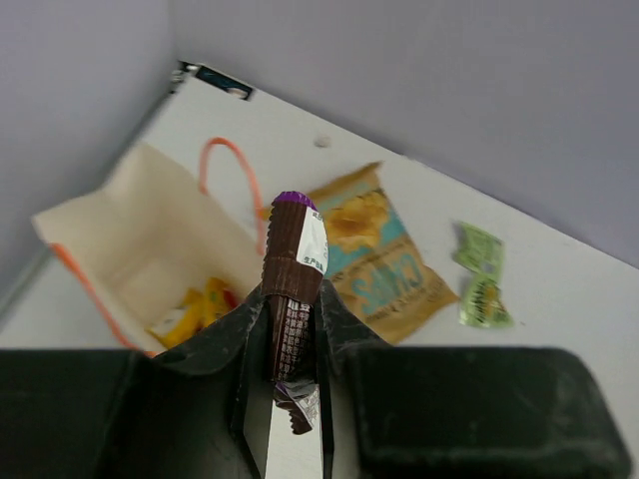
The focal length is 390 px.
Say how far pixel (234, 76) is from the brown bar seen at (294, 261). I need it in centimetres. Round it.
69
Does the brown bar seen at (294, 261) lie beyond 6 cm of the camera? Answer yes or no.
yes
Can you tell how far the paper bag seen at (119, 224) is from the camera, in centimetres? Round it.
43
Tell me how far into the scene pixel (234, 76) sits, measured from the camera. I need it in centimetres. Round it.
72
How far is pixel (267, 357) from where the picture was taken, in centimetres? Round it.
10
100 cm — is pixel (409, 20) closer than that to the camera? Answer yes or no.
yes
